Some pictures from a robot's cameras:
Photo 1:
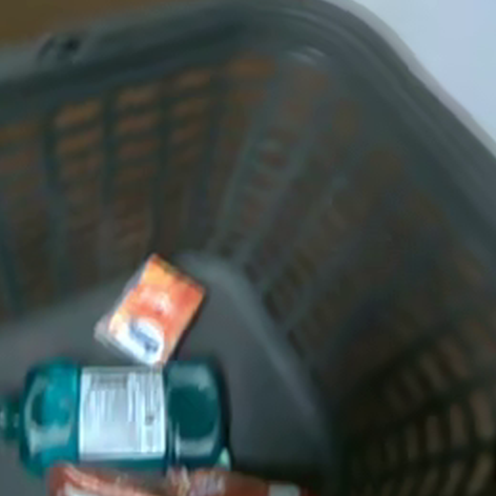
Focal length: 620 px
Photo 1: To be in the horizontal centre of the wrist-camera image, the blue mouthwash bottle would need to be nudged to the right.
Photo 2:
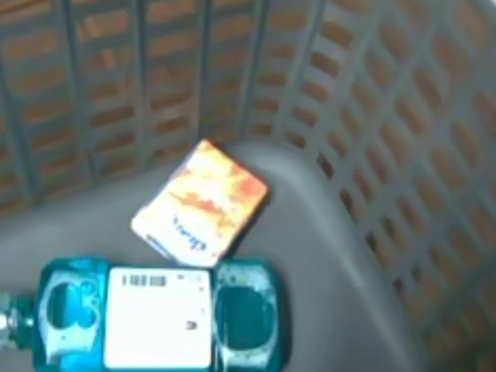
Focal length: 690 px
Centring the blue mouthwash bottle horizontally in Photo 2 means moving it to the right.
